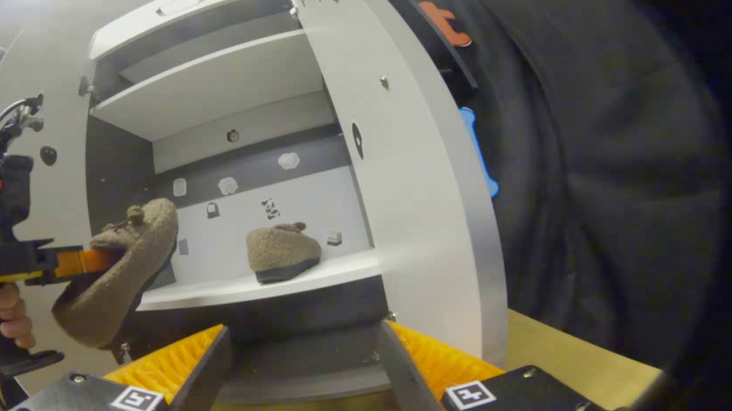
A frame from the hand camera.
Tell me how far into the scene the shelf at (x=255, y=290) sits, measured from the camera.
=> 33.5 cm
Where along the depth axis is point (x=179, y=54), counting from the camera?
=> 47.6 cm
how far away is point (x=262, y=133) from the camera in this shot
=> 63.4 cm
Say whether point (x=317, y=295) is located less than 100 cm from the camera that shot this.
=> yes
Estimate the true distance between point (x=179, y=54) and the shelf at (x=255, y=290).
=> 64.2 cm
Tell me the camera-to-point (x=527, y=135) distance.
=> 79.6 cm
